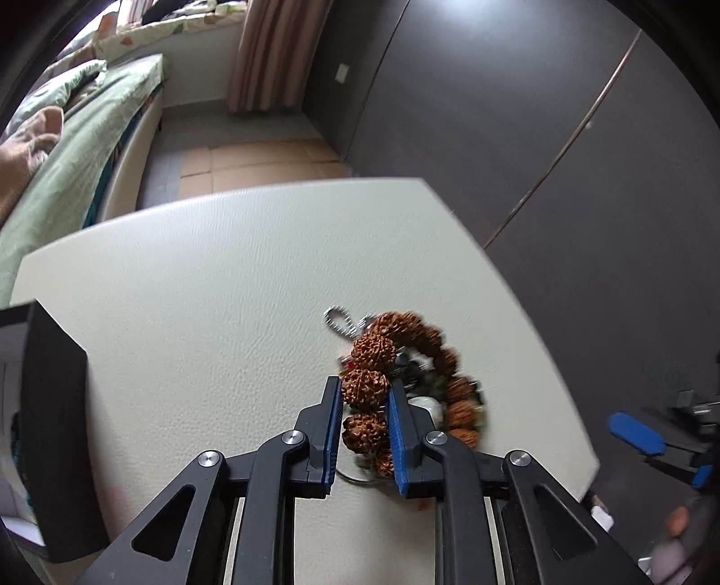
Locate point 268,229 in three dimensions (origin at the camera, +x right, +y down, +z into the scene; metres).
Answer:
(-0.069, -0.061, 0.189)

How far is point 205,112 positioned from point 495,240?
1579 millimetres

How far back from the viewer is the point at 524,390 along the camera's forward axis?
18.0 cm

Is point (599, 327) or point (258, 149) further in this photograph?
point (258, 149)

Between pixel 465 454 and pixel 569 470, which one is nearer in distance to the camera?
pixel 465 454

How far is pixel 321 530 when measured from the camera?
10.4 centimetres

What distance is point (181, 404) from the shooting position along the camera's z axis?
11.4 centimetres

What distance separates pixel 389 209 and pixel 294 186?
8.9 cm

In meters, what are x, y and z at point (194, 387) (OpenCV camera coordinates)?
(-0.087, 0.039, 0.122)

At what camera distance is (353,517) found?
0.366ft

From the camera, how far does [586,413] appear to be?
1.438 feet

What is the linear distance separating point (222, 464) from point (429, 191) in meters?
0.302

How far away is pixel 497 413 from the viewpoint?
165 mm

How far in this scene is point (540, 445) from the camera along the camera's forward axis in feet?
0.520

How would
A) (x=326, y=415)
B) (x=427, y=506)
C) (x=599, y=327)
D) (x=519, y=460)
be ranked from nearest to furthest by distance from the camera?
1. (x=519, y=460)
2. (x=326, y=415)
3. (x=427, y=506)
4. (x=599, y=327)

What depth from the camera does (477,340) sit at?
7.57 inches

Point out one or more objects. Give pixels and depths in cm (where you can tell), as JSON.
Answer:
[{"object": "white bead", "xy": [423, 403]}, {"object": "silver chain", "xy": [336, 318]}, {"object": "white table", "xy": [216, 288], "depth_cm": 15.4}, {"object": "open black jewelry box", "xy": [50, 432]}]

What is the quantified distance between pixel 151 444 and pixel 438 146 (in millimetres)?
817
